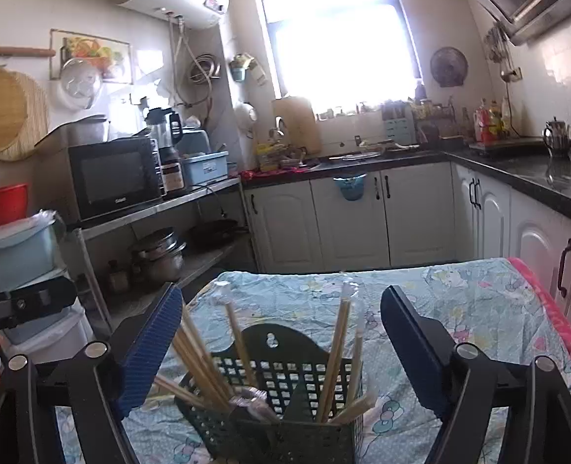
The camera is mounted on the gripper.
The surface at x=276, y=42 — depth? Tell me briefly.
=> Its depth is about 2.12 metres.
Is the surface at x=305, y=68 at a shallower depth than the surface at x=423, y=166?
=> nope
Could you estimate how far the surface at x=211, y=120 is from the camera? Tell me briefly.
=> It's 2.01 metres away.
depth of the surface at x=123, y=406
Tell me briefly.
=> The depth is 0.07 metres.
